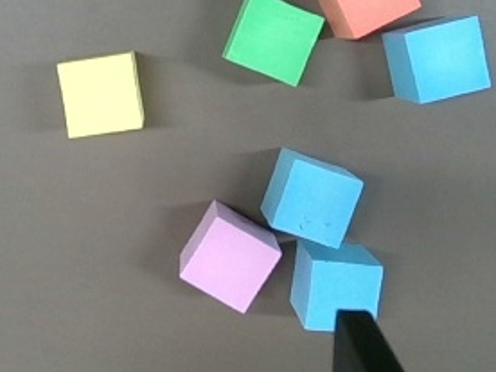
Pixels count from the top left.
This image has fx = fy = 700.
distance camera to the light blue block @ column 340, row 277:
571 mm
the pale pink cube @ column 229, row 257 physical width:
68 mm
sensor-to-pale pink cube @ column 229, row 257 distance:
572 mm
